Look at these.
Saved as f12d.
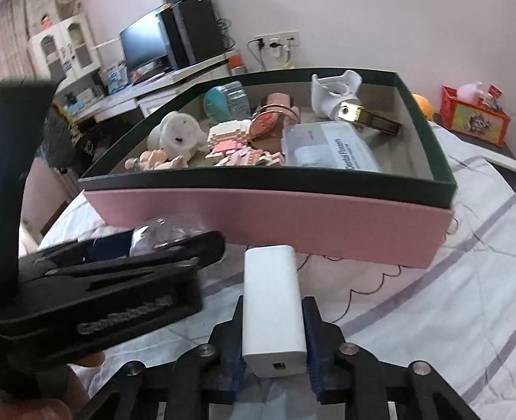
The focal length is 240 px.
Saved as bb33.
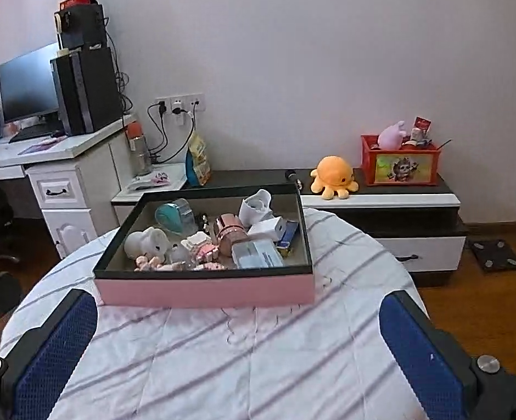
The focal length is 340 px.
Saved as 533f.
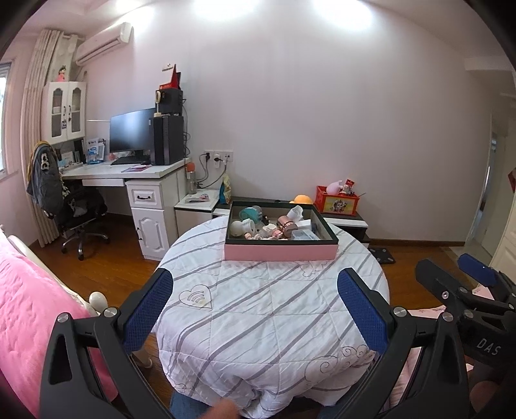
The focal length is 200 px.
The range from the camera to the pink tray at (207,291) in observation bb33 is 39.6cm.
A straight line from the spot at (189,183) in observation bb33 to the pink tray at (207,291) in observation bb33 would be 116.4cm long.
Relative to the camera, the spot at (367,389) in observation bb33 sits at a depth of 28.2cm.
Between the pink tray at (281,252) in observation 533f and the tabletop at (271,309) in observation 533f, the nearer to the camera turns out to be the tabletop.
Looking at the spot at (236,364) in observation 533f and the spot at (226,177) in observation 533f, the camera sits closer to the spot at (236,364) in observation 533f.
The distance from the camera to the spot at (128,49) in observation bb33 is 142.9cm.
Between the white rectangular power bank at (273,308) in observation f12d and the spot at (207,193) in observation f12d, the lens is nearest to the white rectangular power bank at (273,308) in observation f12d.
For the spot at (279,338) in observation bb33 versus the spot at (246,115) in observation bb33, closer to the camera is the spot at (279,338) in observation bb33.
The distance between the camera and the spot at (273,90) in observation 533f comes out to 135.2cm.
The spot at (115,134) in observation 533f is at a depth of 140.2cm.
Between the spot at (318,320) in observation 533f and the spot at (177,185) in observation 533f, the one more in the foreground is the spot at (318,320) in observation 533f.
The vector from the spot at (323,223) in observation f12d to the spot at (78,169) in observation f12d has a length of 186.7cm.
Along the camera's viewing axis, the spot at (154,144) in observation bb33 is 163.2cm out.
